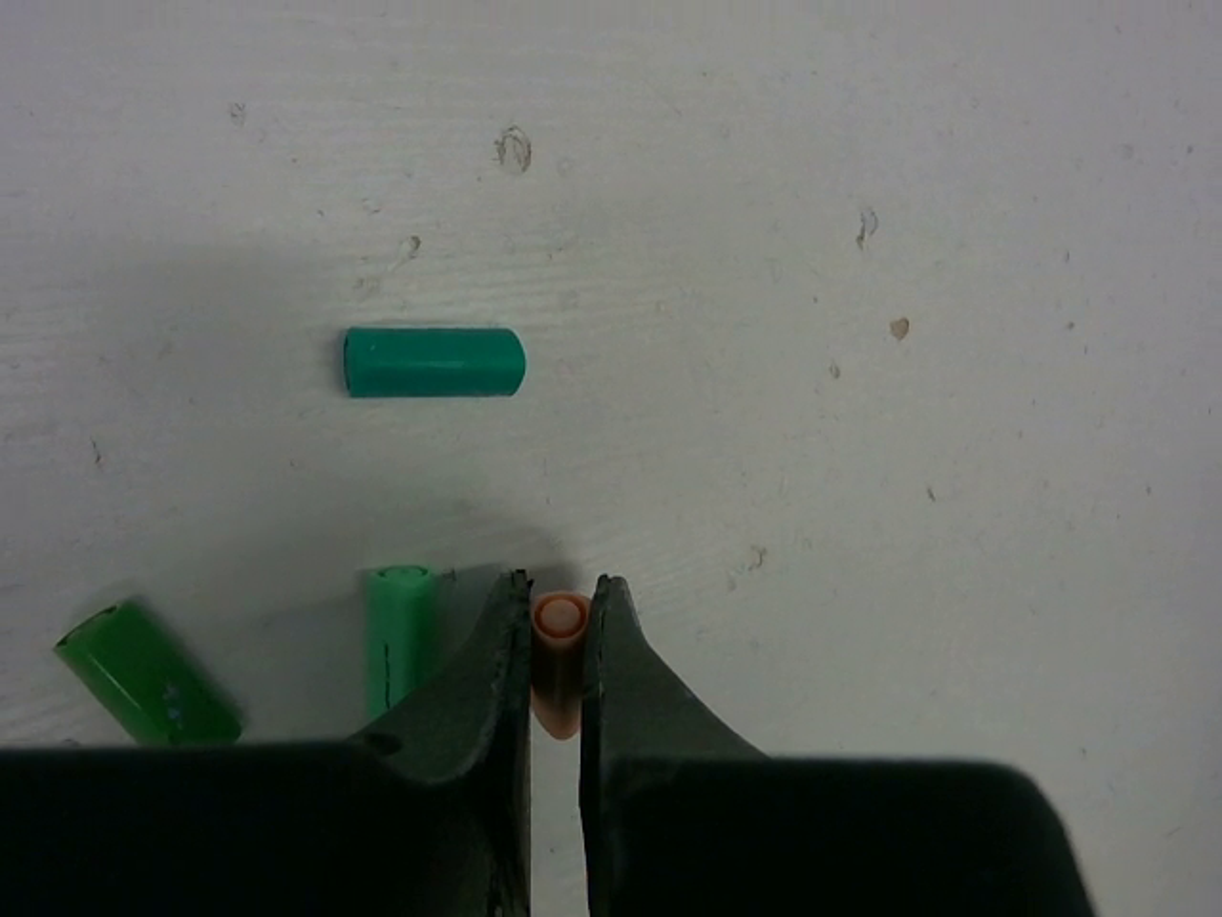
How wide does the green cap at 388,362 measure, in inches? Around 0.5 in
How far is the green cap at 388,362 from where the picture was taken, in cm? Around 12.7 cm
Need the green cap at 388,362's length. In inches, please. Around 1.2 in
